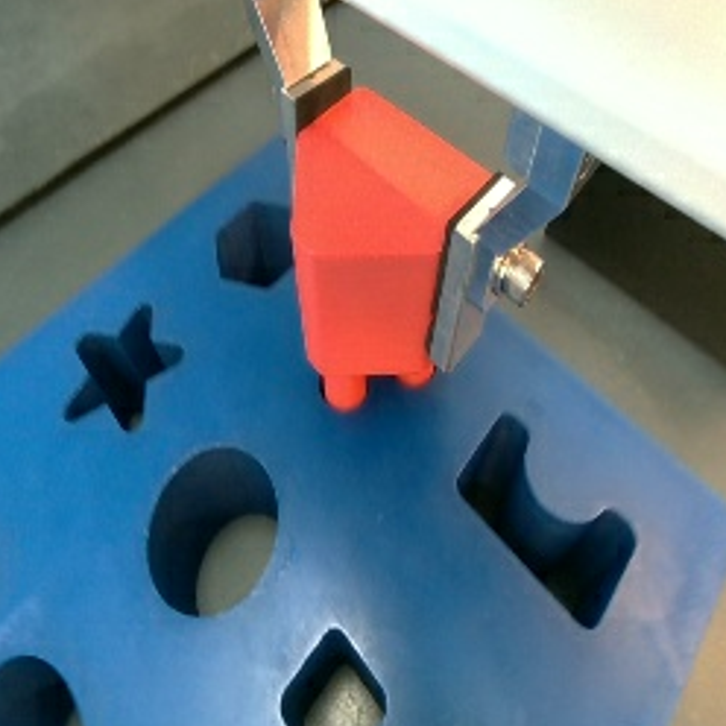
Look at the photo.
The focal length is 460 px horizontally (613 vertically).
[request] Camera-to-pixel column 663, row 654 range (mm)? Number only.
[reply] 127
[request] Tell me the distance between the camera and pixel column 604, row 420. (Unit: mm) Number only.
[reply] 159
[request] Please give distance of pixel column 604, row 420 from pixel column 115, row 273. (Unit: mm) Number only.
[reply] 200
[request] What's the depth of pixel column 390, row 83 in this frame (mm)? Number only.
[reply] 340
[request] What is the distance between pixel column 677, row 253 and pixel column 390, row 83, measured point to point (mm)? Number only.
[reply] 213
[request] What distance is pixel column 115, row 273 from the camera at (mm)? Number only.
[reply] 196
